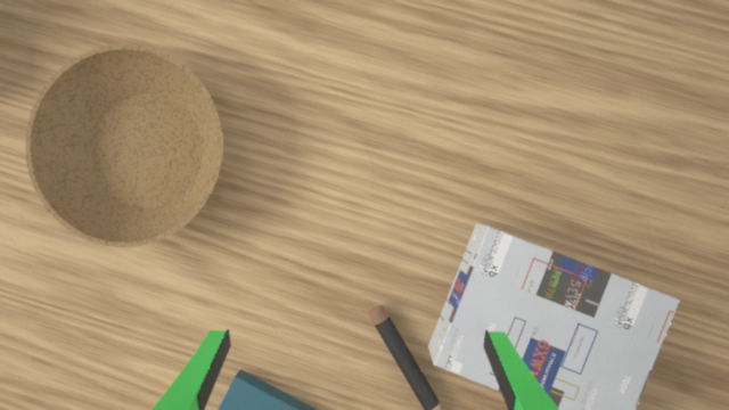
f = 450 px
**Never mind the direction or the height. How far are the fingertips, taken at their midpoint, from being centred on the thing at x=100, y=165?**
approximately 16.2 centimetres

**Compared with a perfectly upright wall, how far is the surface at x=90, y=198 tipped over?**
approximately 44°

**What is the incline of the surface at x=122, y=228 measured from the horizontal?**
approximately 52°

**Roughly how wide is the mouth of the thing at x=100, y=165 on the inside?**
approximately 11.1 centimetres

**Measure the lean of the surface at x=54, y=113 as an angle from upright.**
approximately 32°

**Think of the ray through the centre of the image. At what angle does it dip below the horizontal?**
approximately 87°

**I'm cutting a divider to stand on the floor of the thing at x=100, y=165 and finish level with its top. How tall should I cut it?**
approximately 2.6 centimetres

